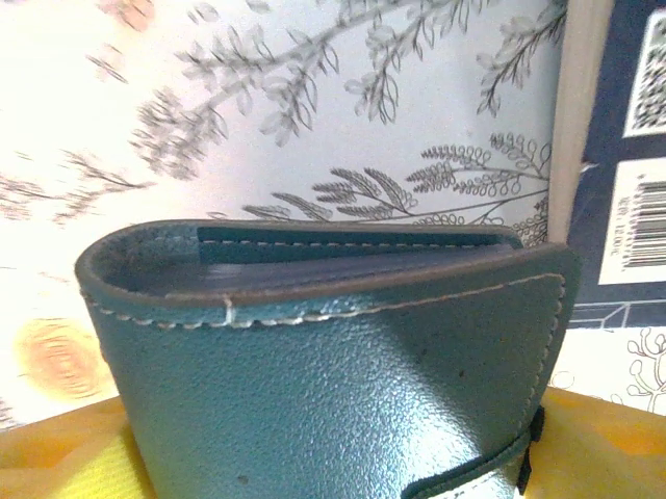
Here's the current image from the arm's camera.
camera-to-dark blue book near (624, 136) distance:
92 mm.
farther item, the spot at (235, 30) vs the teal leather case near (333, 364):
The spot at (235, 30).
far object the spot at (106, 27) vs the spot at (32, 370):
The spot at (32, 370).
